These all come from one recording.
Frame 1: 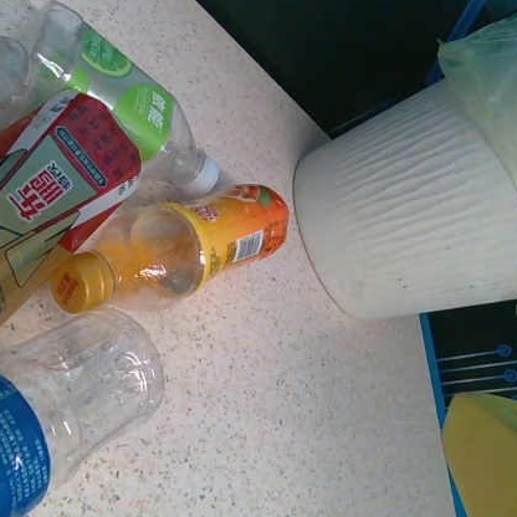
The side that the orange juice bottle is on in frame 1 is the left.
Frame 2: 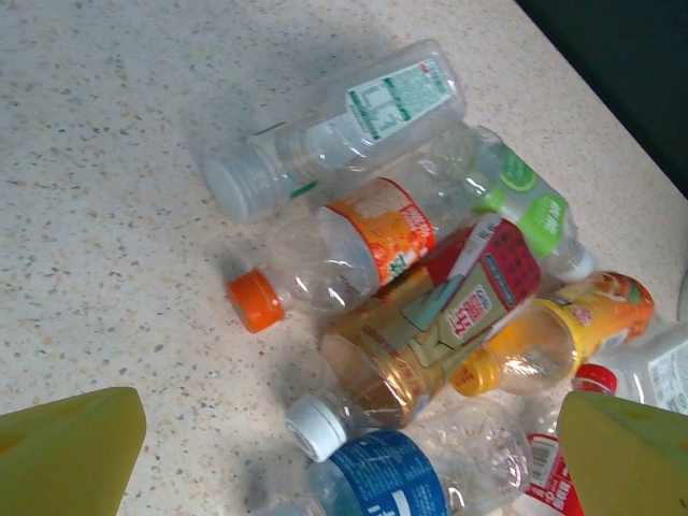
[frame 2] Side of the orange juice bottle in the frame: right.
